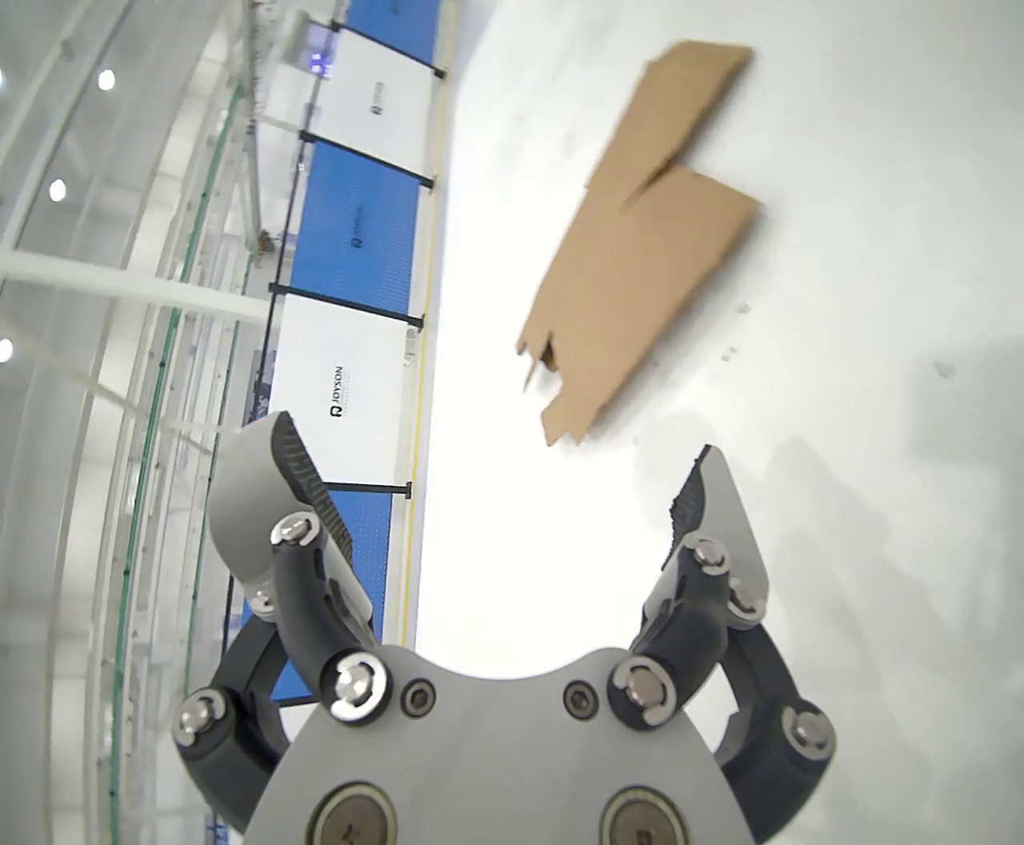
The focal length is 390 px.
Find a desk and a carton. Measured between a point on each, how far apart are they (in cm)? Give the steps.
Desk: at (865, 416), depth ≈ 12.5 cm
Carton: at (642, 255), depth ≈ 20.8 cm
Offset across the image ≈ 10.3 cm
Depth offset = 20.8 − 12.5 = 8.3 cm
Distance = √(offset across the image² + depth offset²) = √(10.3² + 8.3²) = 13.2 cm
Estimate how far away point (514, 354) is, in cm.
35.0
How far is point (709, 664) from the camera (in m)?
0.067
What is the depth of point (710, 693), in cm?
15.8
